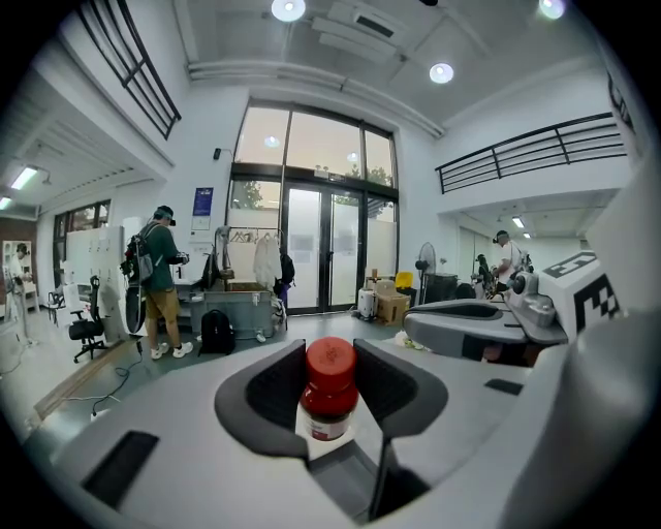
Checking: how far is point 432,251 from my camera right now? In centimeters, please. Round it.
318 cm.
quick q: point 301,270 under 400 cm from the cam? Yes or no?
yes
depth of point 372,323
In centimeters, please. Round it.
Around 263 cm.
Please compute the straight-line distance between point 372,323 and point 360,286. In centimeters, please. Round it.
Just about 89 cm.
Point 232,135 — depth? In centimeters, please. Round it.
200 cm or so.
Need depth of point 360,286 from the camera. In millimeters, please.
3289 mm or so.
